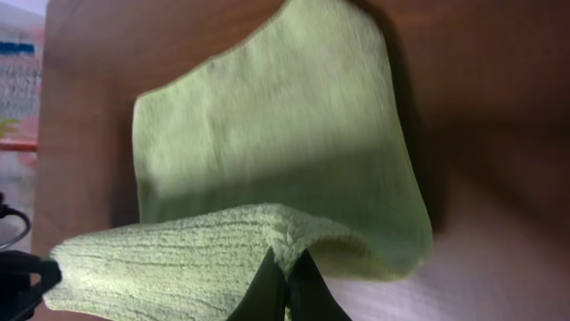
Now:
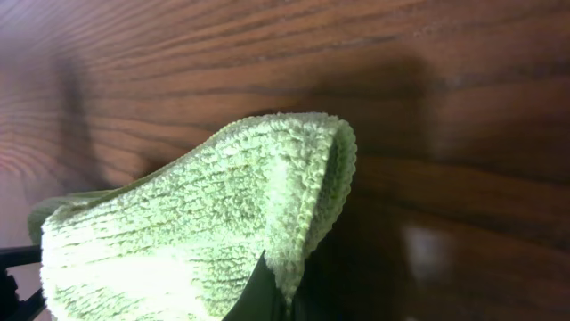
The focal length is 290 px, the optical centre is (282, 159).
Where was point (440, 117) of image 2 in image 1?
out of view
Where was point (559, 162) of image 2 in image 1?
out of view
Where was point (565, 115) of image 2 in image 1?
out of view
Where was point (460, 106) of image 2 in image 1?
out of view
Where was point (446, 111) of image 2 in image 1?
out of view
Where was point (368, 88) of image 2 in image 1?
out of view
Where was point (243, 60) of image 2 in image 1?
out of view
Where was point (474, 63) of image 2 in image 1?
out of view
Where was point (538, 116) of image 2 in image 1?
out of view
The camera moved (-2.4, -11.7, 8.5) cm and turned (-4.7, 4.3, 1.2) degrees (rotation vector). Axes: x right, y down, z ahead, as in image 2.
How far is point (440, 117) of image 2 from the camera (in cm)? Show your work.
In image 1: out of view, so can't triangulate
Estimated depth ~ 8.1 cm
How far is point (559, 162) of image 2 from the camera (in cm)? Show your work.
In image 1: out of view, so can't triangulate
Estimated depth ~ 6.7 cm
